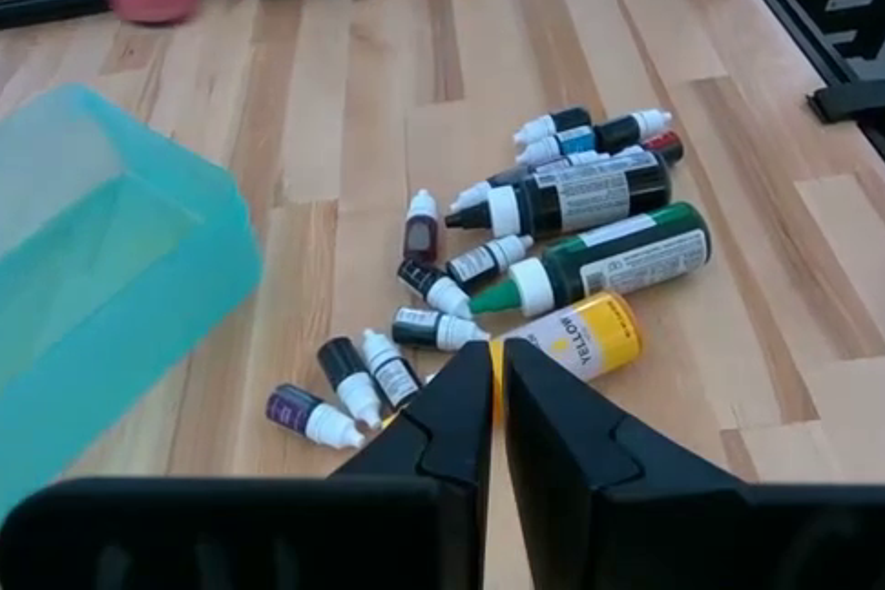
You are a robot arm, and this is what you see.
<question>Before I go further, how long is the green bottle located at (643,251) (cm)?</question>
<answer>12</answer>
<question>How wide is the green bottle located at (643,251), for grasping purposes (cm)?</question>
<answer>3</answer>
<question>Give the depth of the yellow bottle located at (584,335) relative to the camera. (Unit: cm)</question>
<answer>26</answer>
